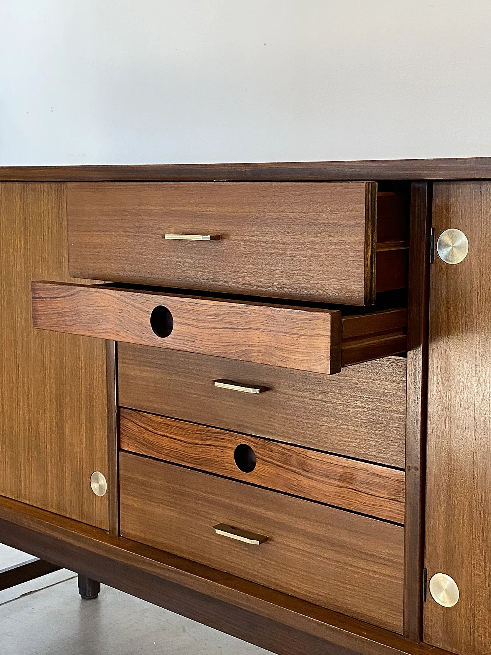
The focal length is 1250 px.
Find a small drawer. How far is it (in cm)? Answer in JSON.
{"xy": [221, 326], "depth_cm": 136.1}
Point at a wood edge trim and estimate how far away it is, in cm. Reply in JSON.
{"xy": [417, 408], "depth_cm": 137.9}
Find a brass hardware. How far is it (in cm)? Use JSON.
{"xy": [191, 237], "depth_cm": 144.6}
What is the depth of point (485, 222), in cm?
131.3
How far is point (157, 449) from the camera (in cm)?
162.0
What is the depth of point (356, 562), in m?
1.439
